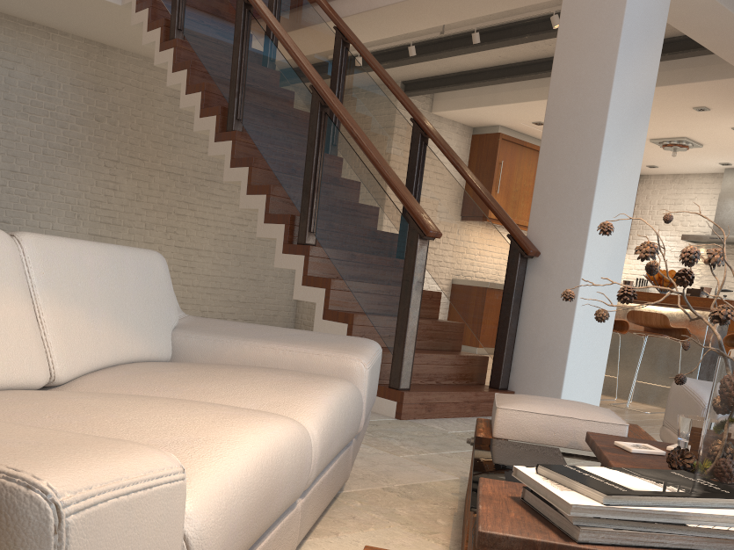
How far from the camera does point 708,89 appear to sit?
7.41 m

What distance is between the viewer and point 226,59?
6.00m

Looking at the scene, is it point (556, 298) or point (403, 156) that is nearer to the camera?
point (556, 298)

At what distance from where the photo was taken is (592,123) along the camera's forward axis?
4.71m

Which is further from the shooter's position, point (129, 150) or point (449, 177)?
point (129, 150)

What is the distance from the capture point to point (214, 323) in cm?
289

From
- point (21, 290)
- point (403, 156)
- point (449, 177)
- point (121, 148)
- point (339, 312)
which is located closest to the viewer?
point (21, 290)

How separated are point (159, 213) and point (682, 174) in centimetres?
742

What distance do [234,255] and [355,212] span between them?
17.5 feet

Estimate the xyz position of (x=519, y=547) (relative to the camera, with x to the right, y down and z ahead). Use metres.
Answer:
(0.23, 0.40, 1.08)

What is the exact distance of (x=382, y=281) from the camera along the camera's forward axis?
4.51 m

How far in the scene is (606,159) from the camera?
4668 mm

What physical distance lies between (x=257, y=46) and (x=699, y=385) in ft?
13.2

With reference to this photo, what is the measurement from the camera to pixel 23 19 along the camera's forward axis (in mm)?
8128

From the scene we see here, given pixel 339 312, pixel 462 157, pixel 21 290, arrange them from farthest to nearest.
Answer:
pixel 462 157 > pixel 339 312 > pixel 21 290

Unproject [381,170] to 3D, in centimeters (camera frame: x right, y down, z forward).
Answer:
(8, -58, 454)

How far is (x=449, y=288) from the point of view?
17.5 ft

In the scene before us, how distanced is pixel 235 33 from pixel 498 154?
4.80 metres

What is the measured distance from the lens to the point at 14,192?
809 cm

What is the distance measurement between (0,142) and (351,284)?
16.4 feet

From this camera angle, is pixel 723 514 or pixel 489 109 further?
pixel 489 109

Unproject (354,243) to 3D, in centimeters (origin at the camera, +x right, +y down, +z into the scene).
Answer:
(-7, -18, 473)

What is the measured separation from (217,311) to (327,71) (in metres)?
4.06
